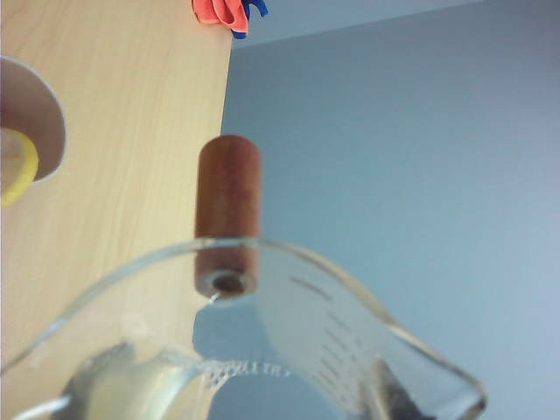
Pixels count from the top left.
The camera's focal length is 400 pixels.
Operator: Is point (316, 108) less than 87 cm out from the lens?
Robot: No
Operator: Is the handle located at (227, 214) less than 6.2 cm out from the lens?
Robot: No
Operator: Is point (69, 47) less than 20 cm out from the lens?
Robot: No
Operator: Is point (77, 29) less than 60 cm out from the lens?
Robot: Yes
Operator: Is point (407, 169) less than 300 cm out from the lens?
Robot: Yes
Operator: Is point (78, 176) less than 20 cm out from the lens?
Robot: No
